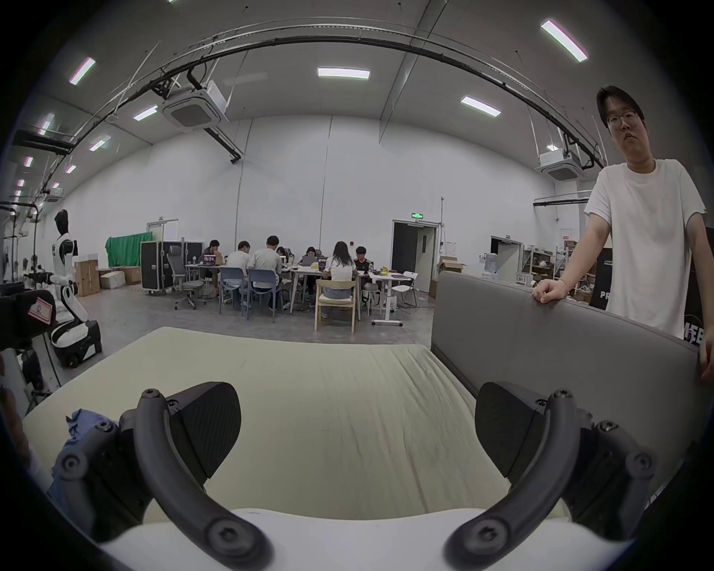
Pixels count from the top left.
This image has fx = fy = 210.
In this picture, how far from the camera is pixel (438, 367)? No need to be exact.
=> Depth: 106 centimeters.
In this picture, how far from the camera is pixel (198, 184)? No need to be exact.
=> Depth: 511 centimeters.
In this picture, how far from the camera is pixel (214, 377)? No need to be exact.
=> Depth: 78 centimeters.
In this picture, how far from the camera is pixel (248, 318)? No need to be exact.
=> Depth: 305 centimeters.
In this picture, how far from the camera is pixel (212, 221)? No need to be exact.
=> Depth: 540 centimeters.
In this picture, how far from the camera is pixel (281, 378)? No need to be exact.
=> Depth: 88 centimeters.
